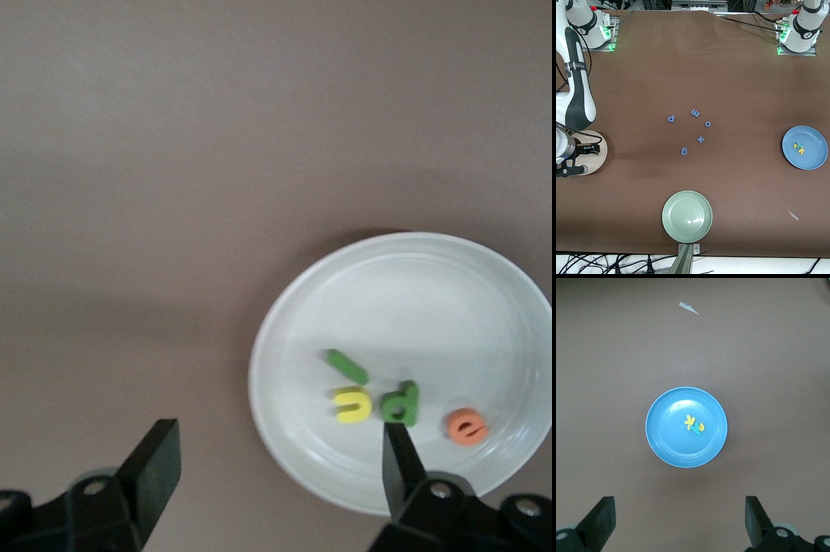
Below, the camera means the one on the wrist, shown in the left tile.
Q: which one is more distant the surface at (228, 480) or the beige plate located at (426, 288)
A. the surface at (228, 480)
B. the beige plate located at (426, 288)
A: A
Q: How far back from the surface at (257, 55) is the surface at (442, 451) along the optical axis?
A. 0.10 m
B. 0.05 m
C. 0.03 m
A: B
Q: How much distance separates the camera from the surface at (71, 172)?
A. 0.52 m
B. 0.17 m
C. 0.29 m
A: C
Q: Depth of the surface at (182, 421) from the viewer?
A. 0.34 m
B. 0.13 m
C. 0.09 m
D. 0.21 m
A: A
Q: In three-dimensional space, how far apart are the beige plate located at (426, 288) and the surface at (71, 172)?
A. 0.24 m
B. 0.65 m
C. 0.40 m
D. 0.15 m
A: A
